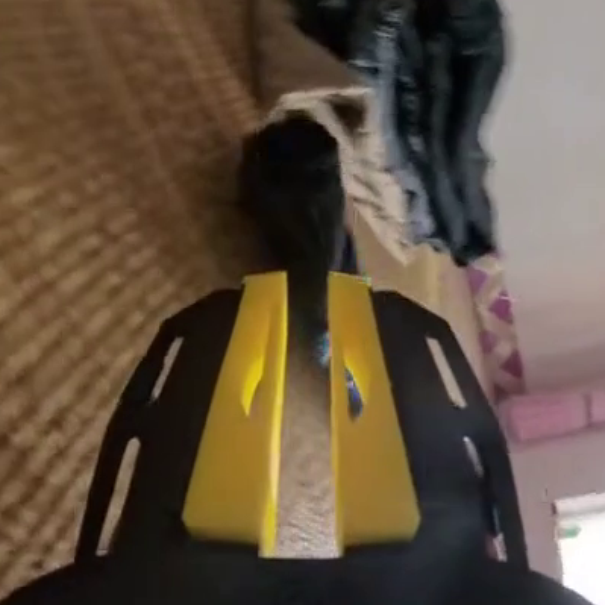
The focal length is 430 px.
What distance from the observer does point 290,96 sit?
0.867ft

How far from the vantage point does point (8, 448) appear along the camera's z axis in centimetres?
10.6

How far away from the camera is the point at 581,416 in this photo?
258.7 cm

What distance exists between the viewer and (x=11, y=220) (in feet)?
0.39

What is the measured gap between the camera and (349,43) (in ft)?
0.90

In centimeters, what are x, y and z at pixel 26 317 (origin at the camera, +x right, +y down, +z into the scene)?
(-8.8, 0.6, 12.1)

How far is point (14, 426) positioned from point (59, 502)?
29mm

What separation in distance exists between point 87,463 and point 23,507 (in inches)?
1.13

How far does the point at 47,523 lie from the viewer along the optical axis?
0.11m

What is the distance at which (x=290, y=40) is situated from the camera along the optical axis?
0.883 ft

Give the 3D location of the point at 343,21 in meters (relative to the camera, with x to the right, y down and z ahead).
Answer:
(0.029, -0.204, 0.272)

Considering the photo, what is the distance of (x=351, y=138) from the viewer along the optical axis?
1.071 feet

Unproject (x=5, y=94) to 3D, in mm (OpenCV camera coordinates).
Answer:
(-105, -71, 119)

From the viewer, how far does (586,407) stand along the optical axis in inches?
100.98
